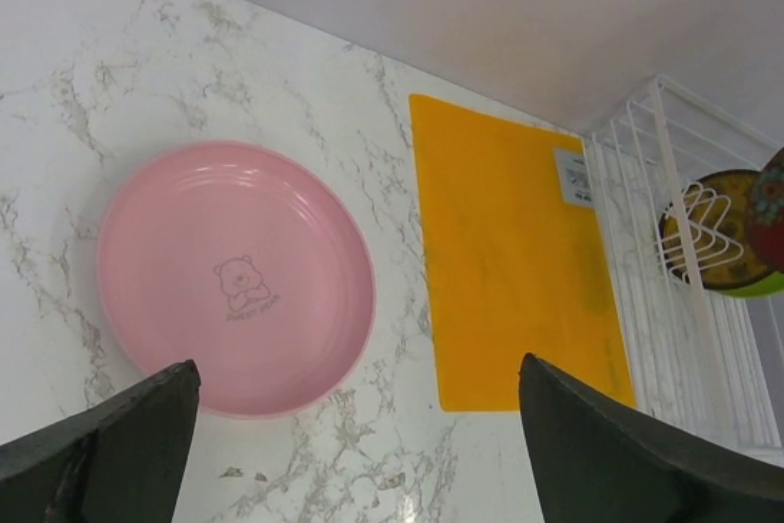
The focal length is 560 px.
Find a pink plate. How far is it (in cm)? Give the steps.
Pixel: (235, 278)
Edge pixels: (113, 203), (360, 354)
Span in the image = √((360 − 113)² + (354 − 203)²) = 289 px
Real span ≈ 19.5 cm
Depth = focal length × real span ÷ span in the image = 560 × 19.5 ÷ 289 = 37.8 cm
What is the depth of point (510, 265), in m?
0.555
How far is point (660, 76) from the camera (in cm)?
59.7
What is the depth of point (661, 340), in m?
0.664
